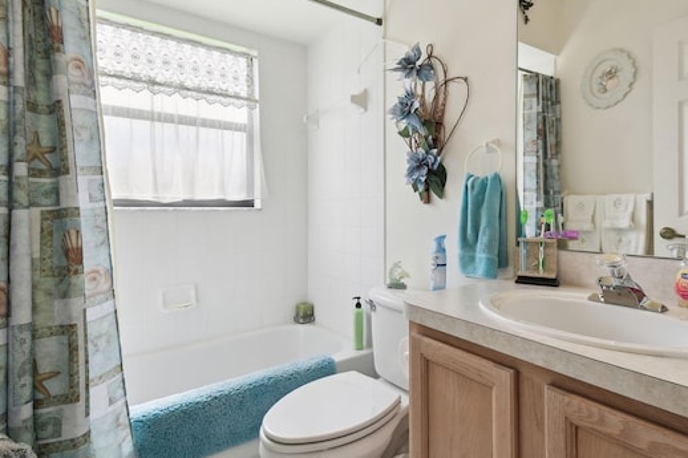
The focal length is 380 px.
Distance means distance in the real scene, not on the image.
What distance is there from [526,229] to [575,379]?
68 centimetres

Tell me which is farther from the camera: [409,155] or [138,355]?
[138,355]

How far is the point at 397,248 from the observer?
1861 millimetres

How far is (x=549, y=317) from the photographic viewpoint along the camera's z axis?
3.35 feet

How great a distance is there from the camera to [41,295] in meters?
1.27

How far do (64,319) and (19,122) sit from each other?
63 cm

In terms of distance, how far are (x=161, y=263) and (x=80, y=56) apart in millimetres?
1176

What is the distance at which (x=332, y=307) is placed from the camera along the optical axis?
2.42 meters

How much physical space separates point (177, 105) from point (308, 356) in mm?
1687

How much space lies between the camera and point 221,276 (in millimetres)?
2379

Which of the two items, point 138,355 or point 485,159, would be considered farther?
point 138,355

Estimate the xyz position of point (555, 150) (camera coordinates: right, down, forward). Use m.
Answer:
(0.70, -0.26, 1.18)

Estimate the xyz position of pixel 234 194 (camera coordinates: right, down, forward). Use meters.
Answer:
(-0.67, -0.22, 2.40)

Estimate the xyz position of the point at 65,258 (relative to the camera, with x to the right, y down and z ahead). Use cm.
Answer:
(-88, 9, 128)

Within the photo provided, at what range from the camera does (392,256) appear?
6.23 ft

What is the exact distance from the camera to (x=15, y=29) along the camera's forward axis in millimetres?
1218

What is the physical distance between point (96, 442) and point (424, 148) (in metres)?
1.59

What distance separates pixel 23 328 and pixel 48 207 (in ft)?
1.22

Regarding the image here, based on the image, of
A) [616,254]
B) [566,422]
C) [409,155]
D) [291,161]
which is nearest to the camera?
[566,422]

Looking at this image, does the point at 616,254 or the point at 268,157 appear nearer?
the point at 616,254

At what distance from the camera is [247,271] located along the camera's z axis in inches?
97.0

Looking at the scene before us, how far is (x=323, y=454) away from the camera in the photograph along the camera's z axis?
1164mm

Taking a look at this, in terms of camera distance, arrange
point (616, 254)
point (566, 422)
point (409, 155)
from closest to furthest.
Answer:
point (566, 422), point (616, 254), point (409, 155)
